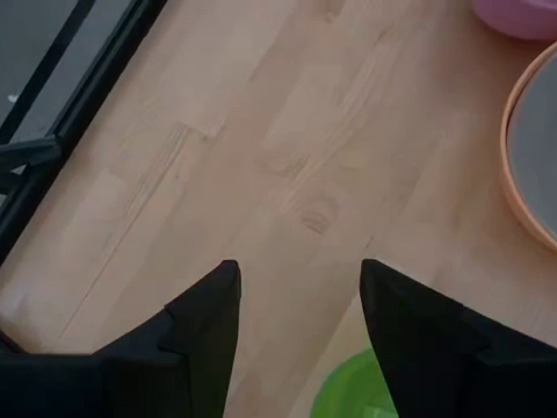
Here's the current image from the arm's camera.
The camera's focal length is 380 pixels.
Operator: Tell the distance of the fingers tips to the pink bowl at (529, 19). Measure in cm.
Robot: about 26.3 centimeters
Operator: Tell the distance of the fingers tips to the green bowl at (354, 396). Measure in cm.
Robot: about 21.4 centimeters
